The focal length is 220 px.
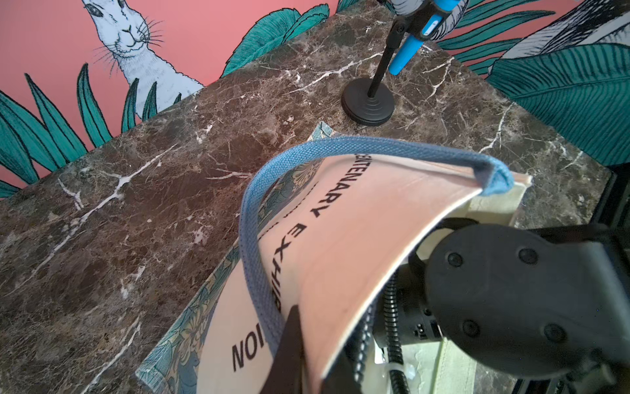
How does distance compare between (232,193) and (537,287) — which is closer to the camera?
(537,287)

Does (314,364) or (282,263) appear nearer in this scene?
(314,364)

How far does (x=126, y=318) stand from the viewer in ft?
0.996

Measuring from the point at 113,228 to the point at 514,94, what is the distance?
92.7cm

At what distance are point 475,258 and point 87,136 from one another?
21.37 inches

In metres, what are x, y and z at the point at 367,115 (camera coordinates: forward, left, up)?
(0.450, -0.117, 0.144)

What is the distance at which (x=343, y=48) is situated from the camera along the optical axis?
1.795 feet

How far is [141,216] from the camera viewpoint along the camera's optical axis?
354mm

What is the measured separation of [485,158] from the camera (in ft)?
0.316

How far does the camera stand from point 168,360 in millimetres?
286

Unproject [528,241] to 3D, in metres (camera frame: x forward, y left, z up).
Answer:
(0.091, -0.090, -0.020)

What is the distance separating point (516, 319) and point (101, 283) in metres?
0.449

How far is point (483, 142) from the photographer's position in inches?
18.76

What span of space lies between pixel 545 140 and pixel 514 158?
10.6 cm

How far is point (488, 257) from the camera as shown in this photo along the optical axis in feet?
0.309

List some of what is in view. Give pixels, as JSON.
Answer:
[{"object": "blue strap", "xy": [253, 238]}]

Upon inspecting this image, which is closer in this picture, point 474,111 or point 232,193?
point 232,193

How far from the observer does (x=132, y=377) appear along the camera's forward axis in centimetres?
28.1
